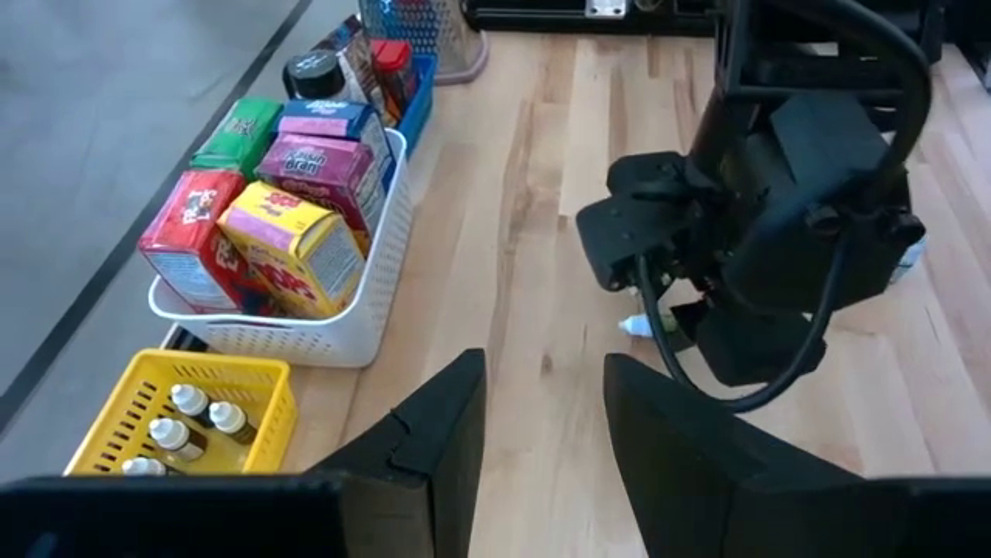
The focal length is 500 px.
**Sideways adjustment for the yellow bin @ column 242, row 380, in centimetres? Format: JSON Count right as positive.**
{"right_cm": -19}

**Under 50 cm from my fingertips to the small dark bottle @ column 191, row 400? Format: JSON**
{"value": true}

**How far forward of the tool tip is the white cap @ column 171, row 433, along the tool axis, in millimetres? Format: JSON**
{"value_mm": 175}

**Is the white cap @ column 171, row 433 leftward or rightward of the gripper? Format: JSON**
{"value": "left"}

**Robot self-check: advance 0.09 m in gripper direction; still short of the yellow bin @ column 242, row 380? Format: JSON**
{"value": true}

